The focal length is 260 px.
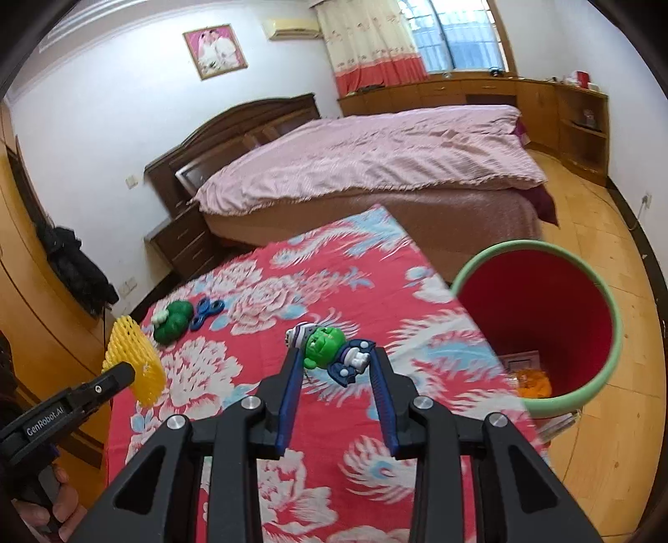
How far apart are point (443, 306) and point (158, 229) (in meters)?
1.902

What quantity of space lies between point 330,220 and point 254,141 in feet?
5.621

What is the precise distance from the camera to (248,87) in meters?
1.856

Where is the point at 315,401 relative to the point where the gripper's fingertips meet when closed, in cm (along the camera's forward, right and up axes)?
(9.1, -1.9, -6.6)

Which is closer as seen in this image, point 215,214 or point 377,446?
point 377,446

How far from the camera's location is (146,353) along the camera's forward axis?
0.537 feet

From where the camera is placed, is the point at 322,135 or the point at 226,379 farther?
the point at 322,135

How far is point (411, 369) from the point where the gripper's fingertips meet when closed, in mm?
112

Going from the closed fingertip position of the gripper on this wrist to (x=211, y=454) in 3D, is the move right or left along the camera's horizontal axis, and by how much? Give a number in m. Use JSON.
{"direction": "left", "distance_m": 0.041}

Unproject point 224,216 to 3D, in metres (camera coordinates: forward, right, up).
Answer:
(1.425, -0.677, 0.449)

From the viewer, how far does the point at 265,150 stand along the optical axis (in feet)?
5.878

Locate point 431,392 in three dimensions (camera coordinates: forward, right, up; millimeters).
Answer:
(191, 80, -84)

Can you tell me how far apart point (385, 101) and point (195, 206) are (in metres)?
2.514

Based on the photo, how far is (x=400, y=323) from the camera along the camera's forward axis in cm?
25.4

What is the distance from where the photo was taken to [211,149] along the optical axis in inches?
70.38

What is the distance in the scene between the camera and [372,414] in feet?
0.638

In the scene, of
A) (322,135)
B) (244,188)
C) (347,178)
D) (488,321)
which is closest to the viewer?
(488,321)

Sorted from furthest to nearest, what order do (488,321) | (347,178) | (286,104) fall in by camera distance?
(286,104) > (347,178) > (488,321)

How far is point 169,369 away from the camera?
0.319 meters

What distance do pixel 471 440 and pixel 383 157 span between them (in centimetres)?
92.4

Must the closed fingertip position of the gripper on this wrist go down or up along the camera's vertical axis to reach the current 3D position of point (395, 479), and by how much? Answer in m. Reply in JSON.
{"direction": "down", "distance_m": 0.103}

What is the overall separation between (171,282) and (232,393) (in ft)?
6.687

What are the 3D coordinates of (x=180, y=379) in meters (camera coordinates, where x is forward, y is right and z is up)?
(0.296, -0.215, -0.124)

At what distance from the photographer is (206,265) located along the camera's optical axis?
173.1 cm

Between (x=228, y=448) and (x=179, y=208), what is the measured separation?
215.2 centimetres

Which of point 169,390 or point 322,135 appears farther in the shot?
point 322,135

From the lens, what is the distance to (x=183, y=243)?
1560mm
